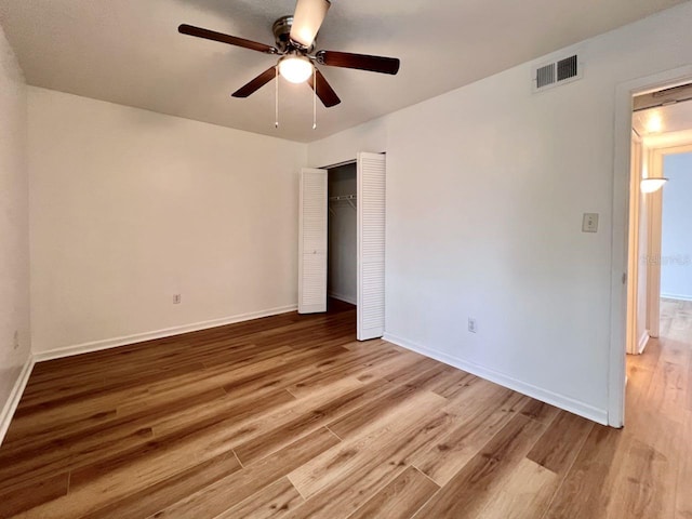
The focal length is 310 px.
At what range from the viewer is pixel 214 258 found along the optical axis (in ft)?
13.0

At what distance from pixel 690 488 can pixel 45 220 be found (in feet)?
16.2

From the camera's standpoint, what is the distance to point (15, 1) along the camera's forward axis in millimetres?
1744

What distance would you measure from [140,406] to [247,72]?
8.77ft

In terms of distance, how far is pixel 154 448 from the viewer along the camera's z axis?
1779mm

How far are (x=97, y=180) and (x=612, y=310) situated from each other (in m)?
4.54

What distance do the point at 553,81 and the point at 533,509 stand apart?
2579mm

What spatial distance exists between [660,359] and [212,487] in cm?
390

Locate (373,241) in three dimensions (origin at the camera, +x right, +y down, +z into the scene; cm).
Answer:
(31, -20, 345)

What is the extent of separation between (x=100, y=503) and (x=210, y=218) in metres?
3.02

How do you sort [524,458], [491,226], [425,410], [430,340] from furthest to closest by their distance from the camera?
[430,340] > [491,226] > [425,410] > [524,458]

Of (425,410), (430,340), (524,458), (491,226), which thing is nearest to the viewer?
(524,458)

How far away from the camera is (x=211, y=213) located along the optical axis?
3.90 m

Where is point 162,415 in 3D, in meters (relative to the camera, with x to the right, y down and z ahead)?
(-1.24, 1.06, 2.09)

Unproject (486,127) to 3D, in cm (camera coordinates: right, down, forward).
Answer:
(116, -110, 257)

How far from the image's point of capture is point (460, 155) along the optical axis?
2754 millimetres

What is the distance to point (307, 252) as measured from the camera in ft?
15.0

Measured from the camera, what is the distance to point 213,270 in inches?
156

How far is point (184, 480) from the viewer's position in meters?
1.54

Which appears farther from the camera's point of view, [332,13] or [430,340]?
[430,340]

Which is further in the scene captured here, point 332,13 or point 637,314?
point 637,314

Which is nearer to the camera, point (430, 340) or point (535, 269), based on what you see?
point (535, 269)

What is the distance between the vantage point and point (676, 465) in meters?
1.63
